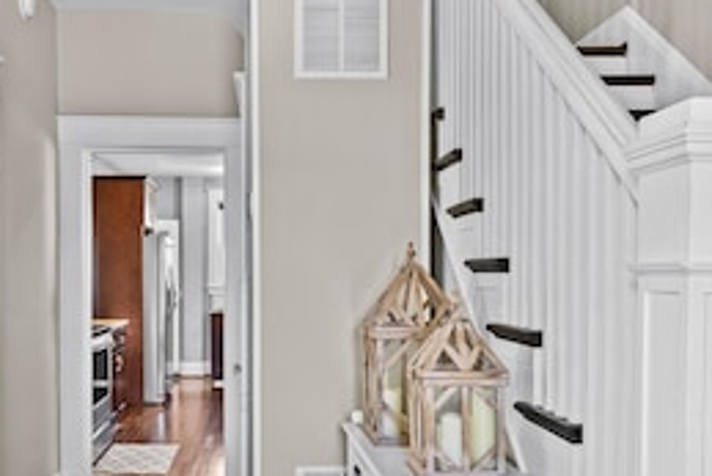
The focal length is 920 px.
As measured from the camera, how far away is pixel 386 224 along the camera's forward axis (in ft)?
11.5

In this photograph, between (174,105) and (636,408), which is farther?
(174,105)

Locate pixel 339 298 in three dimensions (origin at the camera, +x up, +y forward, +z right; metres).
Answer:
(-0.23, 3.49, -0.07)

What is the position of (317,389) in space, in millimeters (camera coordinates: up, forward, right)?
(-578, 3471, -152)

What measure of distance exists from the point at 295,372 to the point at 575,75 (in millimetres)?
1883

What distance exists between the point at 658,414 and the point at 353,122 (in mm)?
2335

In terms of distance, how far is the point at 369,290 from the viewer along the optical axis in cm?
349

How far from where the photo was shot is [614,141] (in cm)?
173

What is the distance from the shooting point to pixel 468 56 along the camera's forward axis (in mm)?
2966

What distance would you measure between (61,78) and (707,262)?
14.3 feet

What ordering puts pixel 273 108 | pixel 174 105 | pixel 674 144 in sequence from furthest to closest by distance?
1. pixel 174 105
2. pixel 273 108
3. pixel 674 144

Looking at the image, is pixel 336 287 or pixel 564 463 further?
pixel 336 287

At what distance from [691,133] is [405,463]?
1.54 meters

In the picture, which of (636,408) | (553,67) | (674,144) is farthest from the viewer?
(553,67)

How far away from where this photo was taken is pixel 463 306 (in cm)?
299

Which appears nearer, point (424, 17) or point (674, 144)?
point (674, 144)

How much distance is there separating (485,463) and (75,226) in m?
3.42

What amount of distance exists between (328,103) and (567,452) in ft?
5.98

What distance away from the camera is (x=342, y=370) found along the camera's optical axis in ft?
11.4

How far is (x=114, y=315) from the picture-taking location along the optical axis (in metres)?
8.84

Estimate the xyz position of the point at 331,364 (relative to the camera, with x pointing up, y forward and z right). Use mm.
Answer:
(-484, 3483, -101)

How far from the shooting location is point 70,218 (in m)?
5.07

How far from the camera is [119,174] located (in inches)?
343
